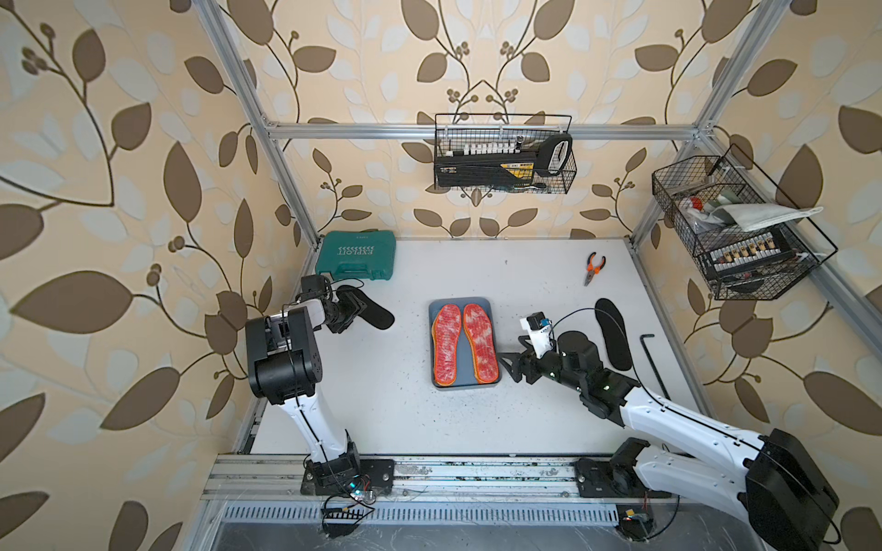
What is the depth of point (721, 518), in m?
0.71
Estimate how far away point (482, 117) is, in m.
0.92
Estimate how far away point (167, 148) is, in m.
0.65
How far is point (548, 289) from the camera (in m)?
1.10
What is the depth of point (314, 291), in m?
0.82
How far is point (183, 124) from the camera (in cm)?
68.5
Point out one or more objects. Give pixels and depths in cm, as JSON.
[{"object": "orange handled pliers", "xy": [591, 269], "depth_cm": 113.1}, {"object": "white paper in basket", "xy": [748, 216], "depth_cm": 65.3}]
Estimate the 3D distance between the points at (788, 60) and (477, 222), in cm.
83.9
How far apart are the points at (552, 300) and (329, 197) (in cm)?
80.3
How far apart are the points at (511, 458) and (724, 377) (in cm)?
59.5
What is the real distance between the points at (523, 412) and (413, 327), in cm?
38.4
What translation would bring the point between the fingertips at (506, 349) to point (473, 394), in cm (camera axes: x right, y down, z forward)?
-7.5, 13.3, 7.1
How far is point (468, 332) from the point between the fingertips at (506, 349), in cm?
17.9
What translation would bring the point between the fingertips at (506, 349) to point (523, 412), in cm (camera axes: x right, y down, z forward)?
4.9, 16.9, 4.1
